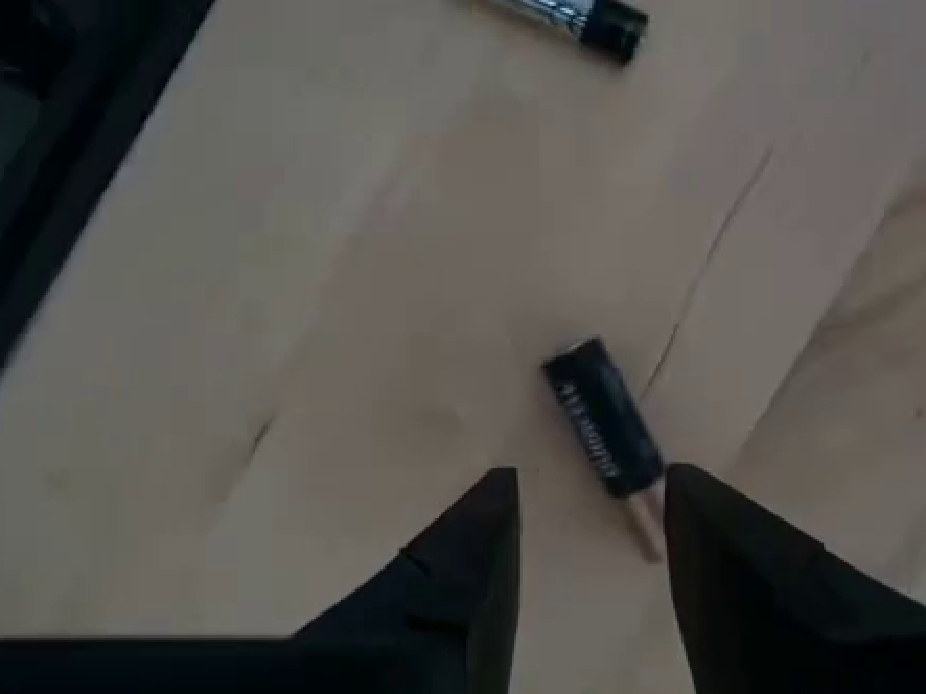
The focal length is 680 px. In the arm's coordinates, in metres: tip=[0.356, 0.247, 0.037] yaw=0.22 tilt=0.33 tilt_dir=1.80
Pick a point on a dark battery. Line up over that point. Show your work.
Dark battery: pixel (582, 375)
Where the gripper would land: (558, 459)
Gap right in the picture ≈ 0.005 m
Gap up in the picture ≈ 0.018 m
Picture right, in the arm's axes = (cos(yaw), sin(yaw)) = (cos(0.22), sin(0.22)) = (0.976, 0.218)
Picture up, in the arm's axes = (-sin(yaw), cos(yaw)) = (-0.218, 0.976)
Move = gap right · picture right + gap up · picture up = 0.005 · (0.976, 0.218) + 0.018 · (-0.218, 0.976) = (0.001, 0.019) m
New position = tip + move = (0.356, 0.247) + (0.001, 0.019) = (0.357, 0.266) m
Length of the move = √(0.001² + 0.019²) = 0.019 m
Lined up before the move (within 0.02 m)? 0.019 < 0.02, so yes
